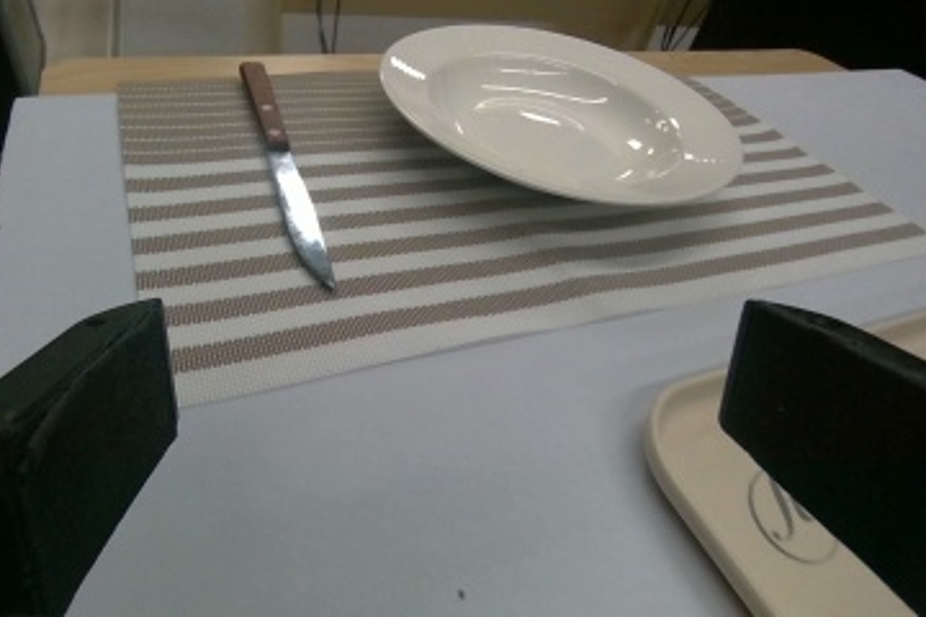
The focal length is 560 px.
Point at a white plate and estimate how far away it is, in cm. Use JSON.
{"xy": [541, 104], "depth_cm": 37.4}
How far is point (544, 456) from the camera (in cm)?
19.7
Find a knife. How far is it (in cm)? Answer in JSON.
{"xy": [294, 201], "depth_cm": 27.3}
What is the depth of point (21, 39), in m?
1.203
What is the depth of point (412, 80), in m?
0.329
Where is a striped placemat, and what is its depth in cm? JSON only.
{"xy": [477, 260], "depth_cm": 26.7}
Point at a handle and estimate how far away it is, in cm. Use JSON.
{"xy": [253, 73], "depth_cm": 35.2}
